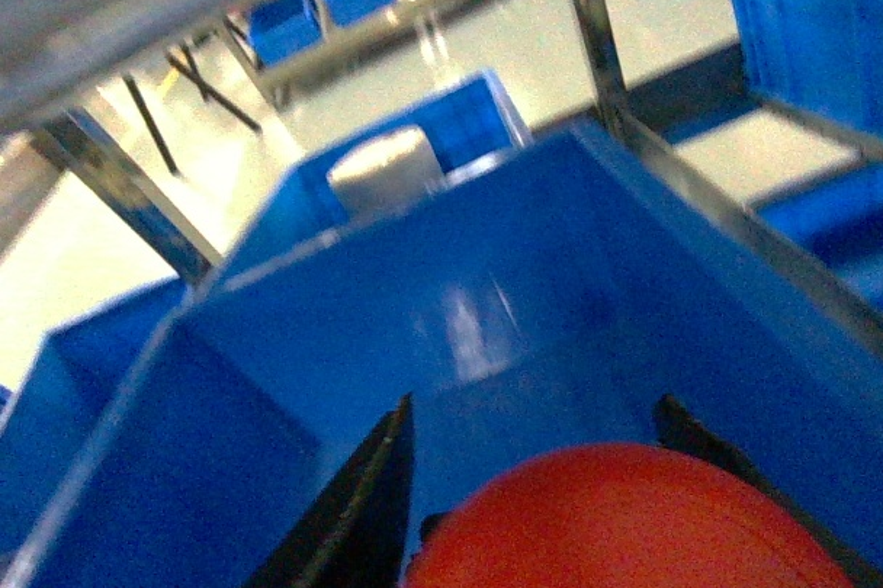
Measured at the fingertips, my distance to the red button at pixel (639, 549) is 4.1 cm.
